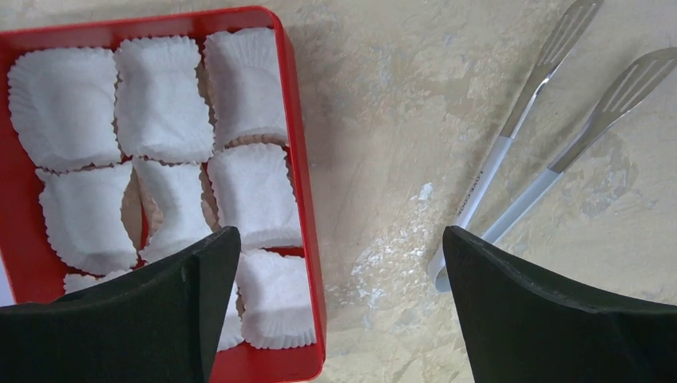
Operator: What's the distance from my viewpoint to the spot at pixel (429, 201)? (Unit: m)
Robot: Somewhere near 0.284 metres.
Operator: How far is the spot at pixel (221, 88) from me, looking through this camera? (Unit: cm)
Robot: Estimated at 24.7 centimetres.
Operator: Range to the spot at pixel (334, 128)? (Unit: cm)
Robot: 27.1 centimetres or so.
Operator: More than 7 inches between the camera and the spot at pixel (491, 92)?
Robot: yes
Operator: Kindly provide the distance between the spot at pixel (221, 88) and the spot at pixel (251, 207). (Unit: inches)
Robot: 3.7 inches
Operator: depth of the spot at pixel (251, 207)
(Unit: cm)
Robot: Close to 28.1 centimetres.
